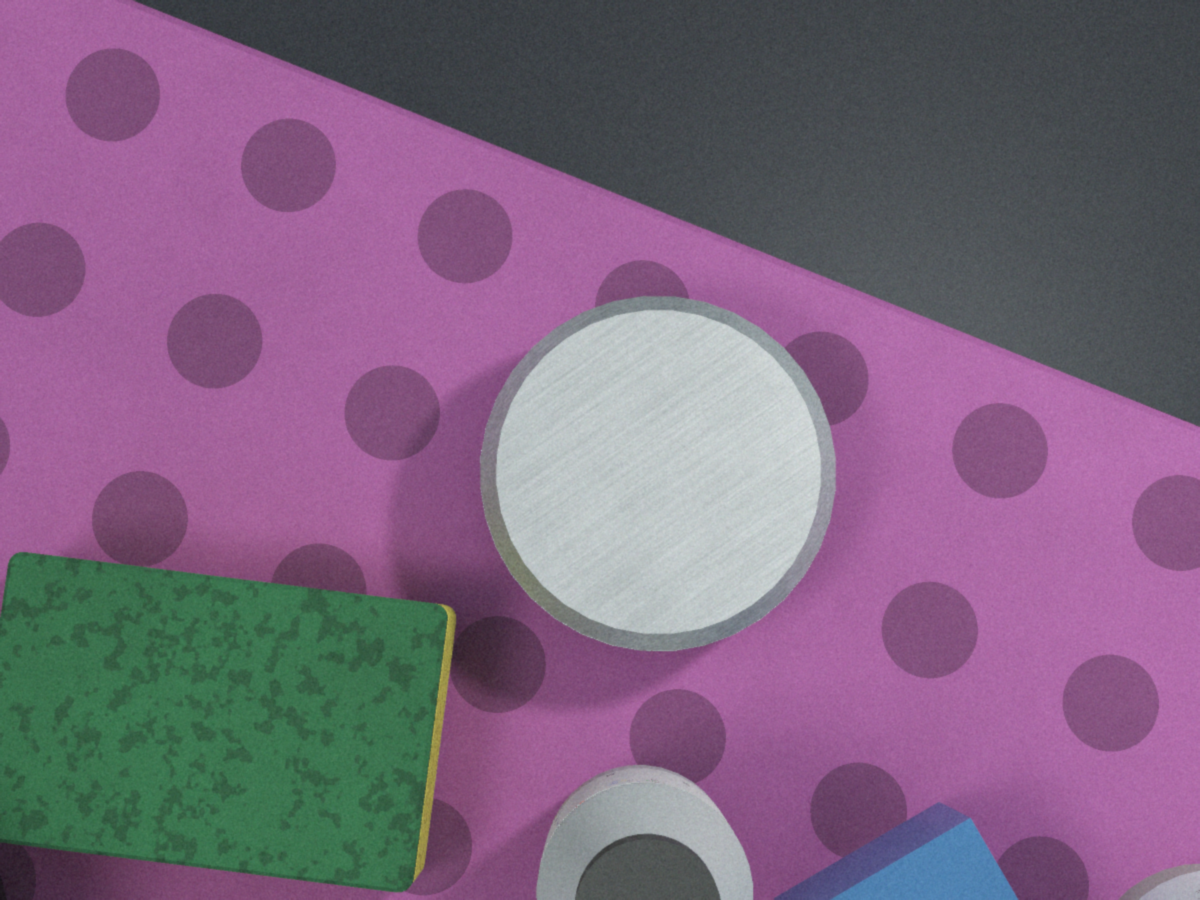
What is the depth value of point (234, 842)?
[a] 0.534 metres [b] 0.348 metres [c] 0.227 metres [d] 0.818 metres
[a] 0.534 metres
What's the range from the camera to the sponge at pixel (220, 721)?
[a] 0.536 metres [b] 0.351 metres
[a] 0.536 metres
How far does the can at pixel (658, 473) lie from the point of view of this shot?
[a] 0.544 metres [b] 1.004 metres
[a] 0.544 metres
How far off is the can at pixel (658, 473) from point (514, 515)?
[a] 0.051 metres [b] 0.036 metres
[b] 0.036 metres
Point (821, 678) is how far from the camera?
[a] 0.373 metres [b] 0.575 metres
[b] 0.575 metres
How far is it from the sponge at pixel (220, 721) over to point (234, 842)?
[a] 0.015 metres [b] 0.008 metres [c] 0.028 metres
[c] 0.028 metres
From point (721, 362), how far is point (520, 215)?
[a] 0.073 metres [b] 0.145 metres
[a] 0.073 metres
